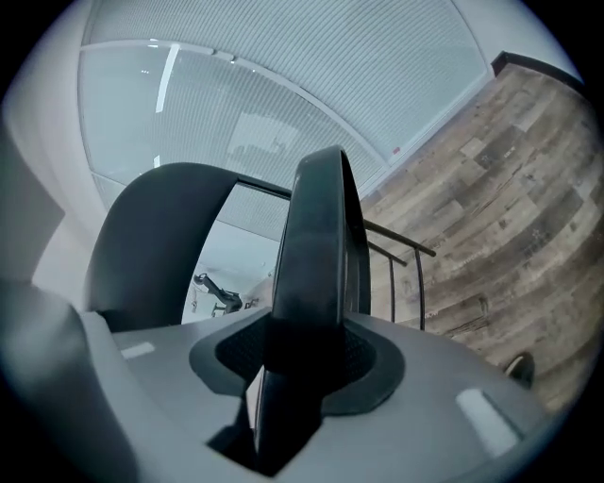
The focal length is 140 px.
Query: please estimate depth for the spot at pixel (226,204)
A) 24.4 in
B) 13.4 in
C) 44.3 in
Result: C
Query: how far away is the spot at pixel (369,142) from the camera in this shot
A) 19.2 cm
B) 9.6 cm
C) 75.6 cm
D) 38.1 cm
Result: C
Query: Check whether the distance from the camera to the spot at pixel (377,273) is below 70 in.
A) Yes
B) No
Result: A
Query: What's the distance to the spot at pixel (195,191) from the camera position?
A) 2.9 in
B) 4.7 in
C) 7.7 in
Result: C
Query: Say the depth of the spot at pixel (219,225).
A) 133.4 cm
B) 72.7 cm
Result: A
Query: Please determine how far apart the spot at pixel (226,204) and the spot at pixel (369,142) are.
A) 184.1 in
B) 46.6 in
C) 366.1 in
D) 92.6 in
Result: B
